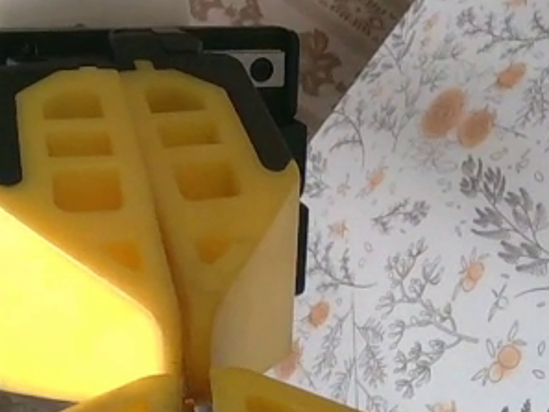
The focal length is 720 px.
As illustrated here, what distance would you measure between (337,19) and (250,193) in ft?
2.008

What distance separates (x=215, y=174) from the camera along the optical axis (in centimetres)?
11.7

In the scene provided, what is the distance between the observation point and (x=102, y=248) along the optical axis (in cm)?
9.7

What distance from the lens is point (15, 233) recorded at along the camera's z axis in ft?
0.326

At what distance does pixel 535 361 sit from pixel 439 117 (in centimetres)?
20.3

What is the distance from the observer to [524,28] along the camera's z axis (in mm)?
481

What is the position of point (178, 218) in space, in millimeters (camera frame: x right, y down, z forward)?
(-14, 2, 105)

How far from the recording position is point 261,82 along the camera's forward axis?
0.582ft

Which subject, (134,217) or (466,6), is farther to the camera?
(466,6)

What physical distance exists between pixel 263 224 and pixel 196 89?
0.120ft

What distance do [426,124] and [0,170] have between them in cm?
44.4

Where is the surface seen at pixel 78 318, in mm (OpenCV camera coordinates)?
(-27, 15, 98)

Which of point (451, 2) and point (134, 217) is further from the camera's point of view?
point (451, 2)

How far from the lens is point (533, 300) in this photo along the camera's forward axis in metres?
0.377

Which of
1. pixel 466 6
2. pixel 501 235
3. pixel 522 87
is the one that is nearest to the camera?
pixel 501 235

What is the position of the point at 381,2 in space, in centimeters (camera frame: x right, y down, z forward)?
(10.3, -19.7, 69.7)

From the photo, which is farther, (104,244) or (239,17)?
(239,17)

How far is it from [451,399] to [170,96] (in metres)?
0.304

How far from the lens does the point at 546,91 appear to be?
438mm

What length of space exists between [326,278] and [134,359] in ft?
1.450

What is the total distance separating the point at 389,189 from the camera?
1.711 ft

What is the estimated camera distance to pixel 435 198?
47.5 cm

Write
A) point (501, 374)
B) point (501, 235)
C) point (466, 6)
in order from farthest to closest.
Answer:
point (466, 6) → point (501, 235) → point (501, 374)
